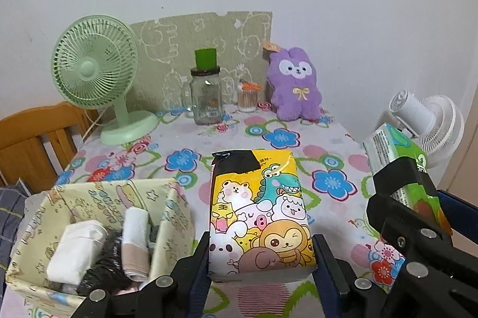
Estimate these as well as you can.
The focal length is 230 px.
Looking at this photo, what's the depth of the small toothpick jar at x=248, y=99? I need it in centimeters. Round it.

The depth is 61 centimeters.

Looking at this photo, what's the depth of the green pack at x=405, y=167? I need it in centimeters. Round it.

The depth is 11 centimeters.

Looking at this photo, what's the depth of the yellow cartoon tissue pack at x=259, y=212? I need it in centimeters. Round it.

The depth is 11 centimeters.

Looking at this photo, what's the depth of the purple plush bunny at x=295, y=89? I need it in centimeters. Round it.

The depth is 56 centimeters.

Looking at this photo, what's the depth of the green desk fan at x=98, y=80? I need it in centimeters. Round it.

The depth is 36 centimeters.

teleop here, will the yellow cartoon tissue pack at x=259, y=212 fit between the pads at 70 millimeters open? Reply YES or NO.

YES.

